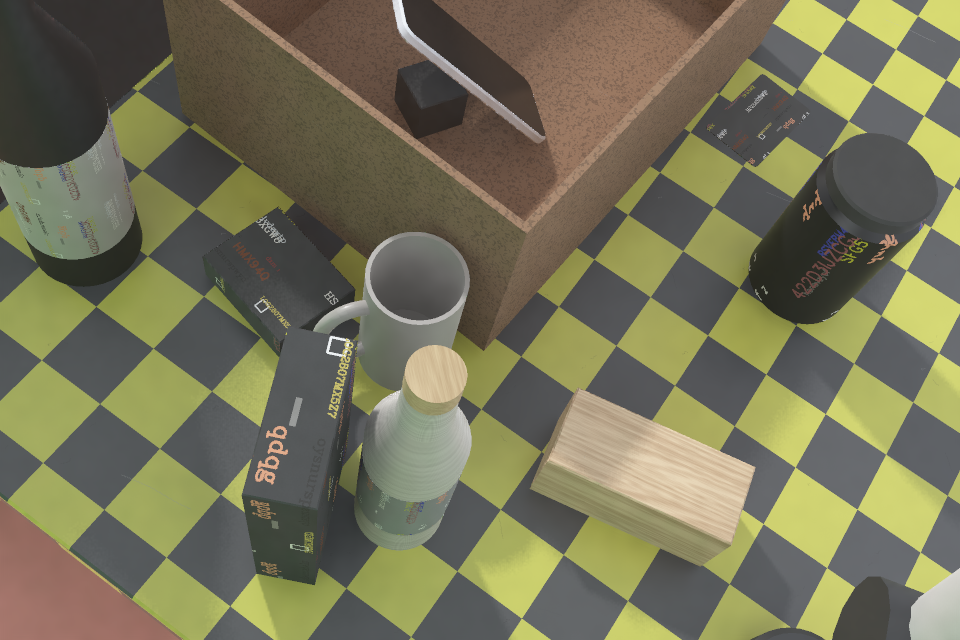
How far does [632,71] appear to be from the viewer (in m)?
0.904

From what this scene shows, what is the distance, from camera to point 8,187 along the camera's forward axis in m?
0.646

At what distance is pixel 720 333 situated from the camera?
809 millimetres

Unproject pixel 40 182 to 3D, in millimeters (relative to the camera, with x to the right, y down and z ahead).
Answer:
(-260, -81, 630)

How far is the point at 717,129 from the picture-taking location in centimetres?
89.3

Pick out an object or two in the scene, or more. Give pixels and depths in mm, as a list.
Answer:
- jar (843, 227): 706 mm
- bottle (413, 452): 557 mm

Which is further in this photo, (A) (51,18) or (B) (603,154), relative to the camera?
(B) (603,154)

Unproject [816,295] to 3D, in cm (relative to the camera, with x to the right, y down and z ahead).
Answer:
(24.5, -1.8, 77.6)

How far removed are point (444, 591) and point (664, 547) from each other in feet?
0.501

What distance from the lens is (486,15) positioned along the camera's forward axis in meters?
0.907

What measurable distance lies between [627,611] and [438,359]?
0.286 meters

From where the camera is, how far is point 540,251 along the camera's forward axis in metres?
0.700

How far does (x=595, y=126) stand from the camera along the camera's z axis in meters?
0.873

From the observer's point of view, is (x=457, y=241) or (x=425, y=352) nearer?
(x=425, y=352)

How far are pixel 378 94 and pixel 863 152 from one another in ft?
1.224

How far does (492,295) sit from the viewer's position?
2.311 feet

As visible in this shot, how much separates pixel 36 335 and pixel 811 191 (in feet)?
1.767

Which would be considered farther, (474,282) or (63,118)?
(474,282)
